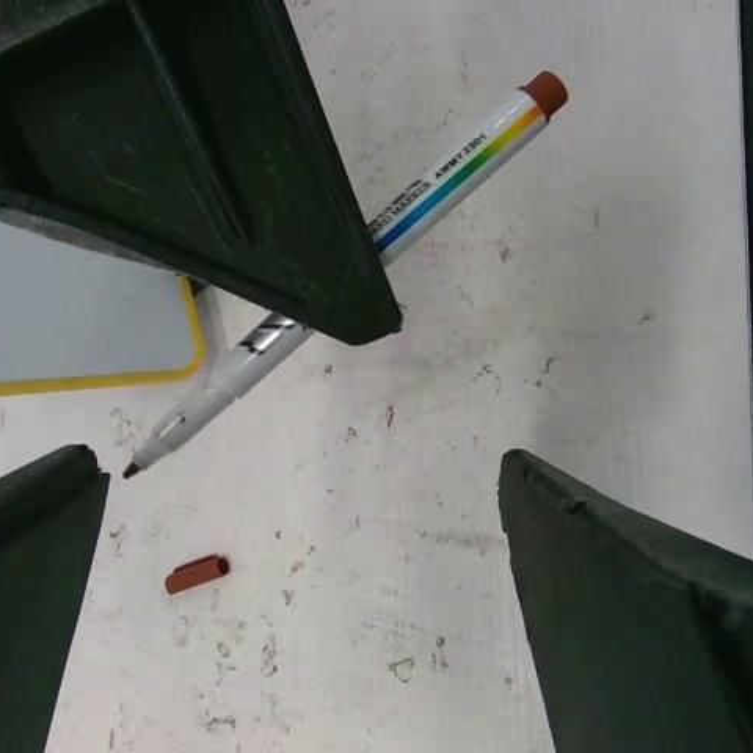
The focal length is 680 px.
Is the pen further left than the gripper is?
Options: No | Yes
No

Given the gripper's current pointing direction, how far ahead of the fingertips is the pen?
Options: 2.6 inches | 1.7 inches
1.7 inches

